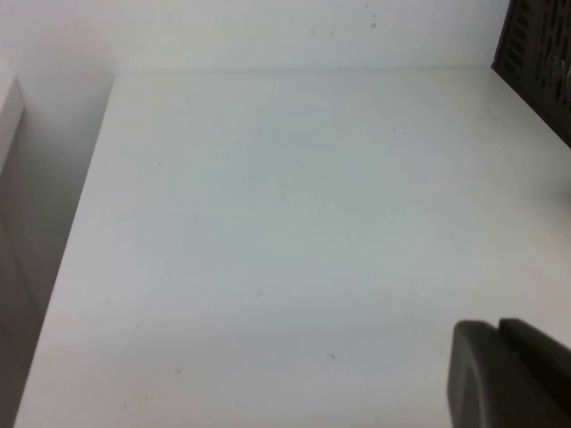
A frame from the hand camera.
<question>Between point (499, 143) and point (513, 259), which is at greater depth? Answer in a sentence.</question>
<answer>The more distant is point (499, 143).</answer>
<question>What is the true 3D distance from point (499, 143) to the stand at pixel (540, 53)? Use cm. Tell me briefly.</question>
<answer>Approximately 11.5 cm.</answer>
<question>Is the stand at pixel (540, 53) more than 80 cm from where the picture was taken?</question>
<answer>nope</answer>
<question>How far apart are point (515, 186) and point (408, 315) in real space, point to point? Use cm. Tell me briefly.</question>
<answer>Estimated: 17.5 cm.</answer>
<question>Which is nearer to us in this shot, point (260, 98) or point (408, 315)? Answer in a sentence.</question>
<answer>Point (408, 315) is nearer the lens.</answer>
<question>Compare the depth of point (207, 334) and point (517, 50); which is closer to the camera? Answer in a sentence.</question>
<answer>Point (207, 334) is nearer.</answer>
